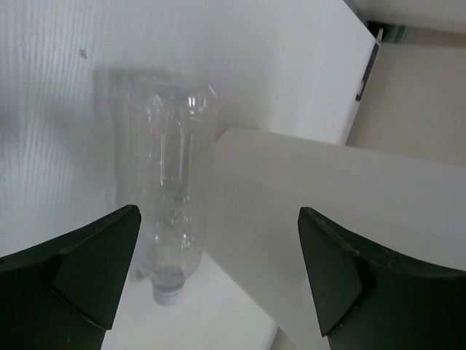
<question>Depth reading at the bottle at [172, 109]? Round it.</question>
<answer>24 cm</answer>
<question>Can I get the width of the bottle at [172, 109]? Round it.</question>
<answer>7 cm</answer>
